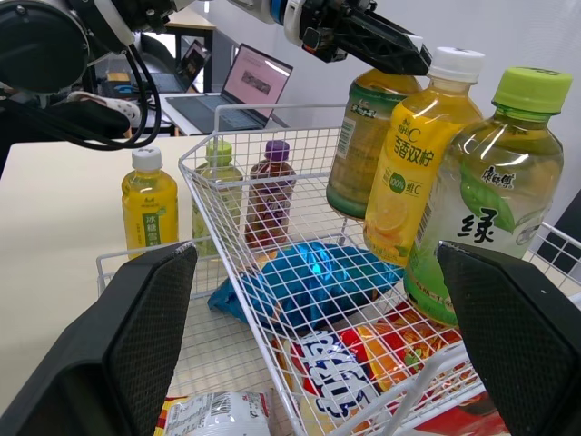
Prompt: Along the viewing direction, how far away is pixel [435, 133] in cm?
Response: 21.2 cm

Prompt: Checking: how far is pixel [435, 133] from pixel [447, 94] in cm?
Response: 2.5 cm

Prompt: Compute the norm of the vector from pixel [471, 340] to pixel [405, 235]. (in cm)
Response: 17.2 cm

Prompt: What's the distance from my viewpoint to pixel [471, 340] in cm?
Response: 8.5 cm

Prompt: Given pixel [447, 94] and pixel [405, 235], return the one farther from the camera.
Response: Pixel [405, 235]

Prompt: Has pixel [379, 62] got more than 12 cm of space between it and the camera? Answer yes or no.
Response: Yes

